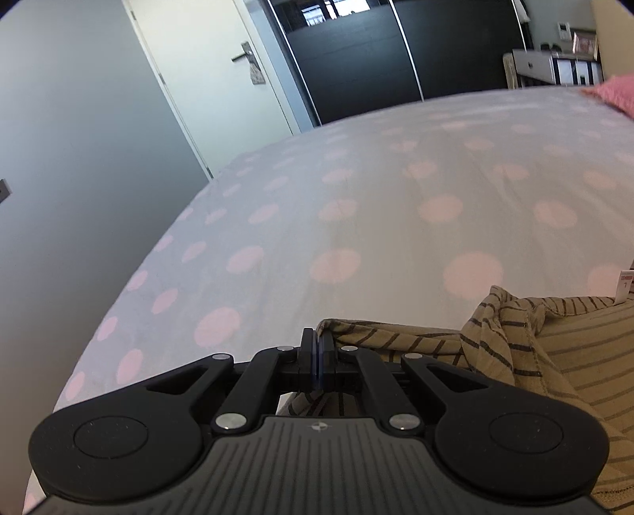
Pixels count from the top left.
Prompt: Quick one: depth of point (171, 89)?
A: 0.92 m
B: 0.52 m
C: 0.29 m
D: 1.66 m
Response: D

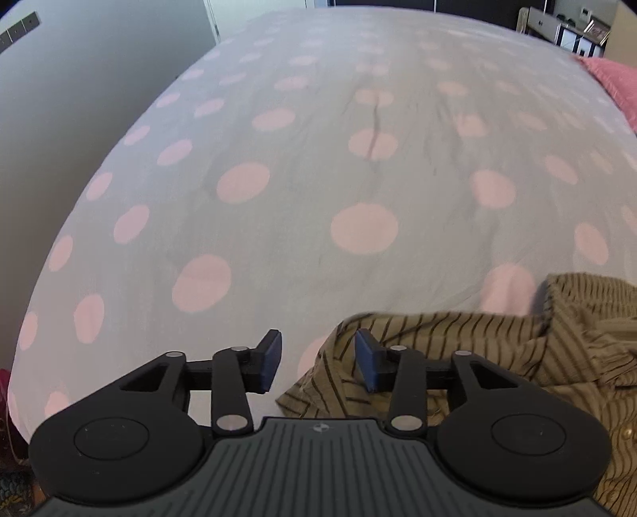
Prompt: Quick one: depth of point (470, 72)?
A: 0.53 m
B: 0.85 m
C: 0.33 m
D: 0.21 m
Response: A

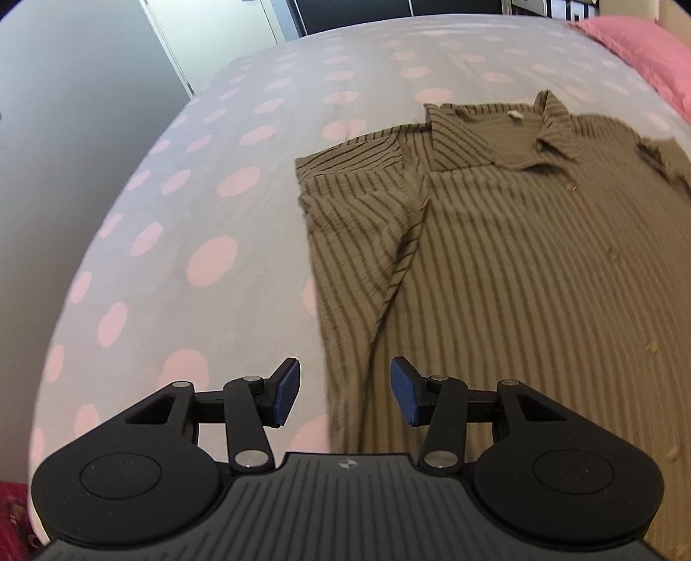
Prompt: Quick one: depth of point (432, 165)?
A: 0.11 m
B: 0.63 m
C: 0.20 m
D: 0.35 m
Response: D

